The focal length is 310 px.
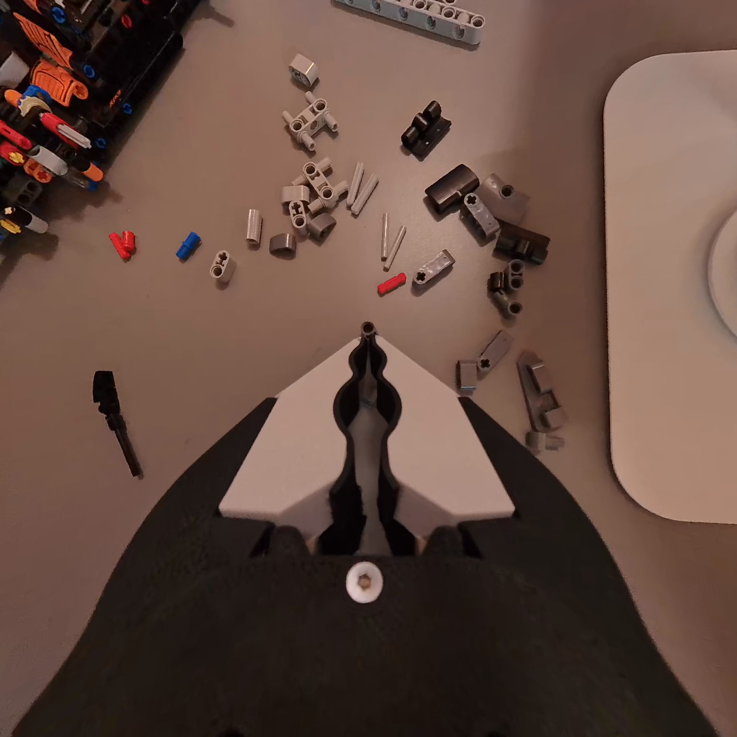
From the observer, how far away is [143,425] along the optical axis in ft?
0.55

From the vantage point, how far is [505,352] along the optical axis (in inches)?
5.87

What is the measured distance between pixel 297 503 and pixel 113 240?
192 mm

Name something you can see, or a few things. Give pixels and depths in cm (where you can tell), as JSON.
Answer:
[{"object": "red pin", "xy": [391, 283], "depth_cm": 15.8}, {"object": "small dark grey connector", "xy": [367, 328]}, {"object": "blue pin", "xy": [187, 245], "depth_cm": 16.6}]

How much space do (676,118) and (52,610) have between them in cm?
40.7

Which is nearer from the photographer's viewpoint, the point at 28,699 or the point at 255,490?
the point at 255,490

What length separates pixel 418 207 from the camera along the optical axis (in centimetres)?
16.4

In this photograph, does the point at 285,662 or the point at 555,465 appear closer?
the point at 285,662

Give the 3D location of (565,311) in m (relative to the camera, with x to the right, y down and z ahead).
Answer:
(0.099, -0.029, 0.155)

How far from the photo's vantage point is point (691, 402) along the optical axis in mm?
145

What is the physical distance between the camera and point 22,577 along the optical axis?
0.17 metres

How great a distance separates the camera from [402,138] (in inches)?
6.37

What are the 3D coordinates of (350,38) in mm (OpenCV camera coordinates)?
(-10, -183, 172)

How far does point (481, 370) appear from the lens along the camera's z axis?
0.489 feet

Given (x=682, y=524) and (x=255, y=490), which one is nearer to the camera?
(x=255, y=490)

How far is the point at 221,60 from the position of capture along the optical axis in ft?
0.58

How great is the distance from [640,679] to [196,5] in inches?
12.57

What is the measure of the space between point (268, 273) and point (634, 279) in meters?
0.18
